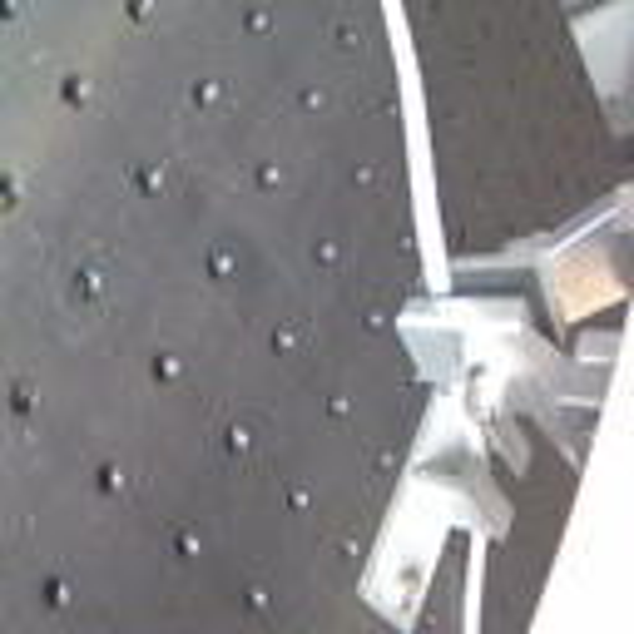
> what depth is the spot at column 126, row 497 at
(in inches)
4.7 inches
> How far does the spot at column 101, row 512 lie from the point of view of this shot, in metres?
0.115 metres
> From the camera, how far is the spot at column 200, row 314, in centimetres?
13.2 centimetres
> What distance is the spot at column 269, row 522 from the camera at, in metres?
0.143 metres
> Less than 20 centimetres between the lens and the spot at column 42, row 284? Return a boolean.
True
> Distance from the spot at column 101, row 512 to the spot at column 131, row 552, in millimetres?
11 millimetres
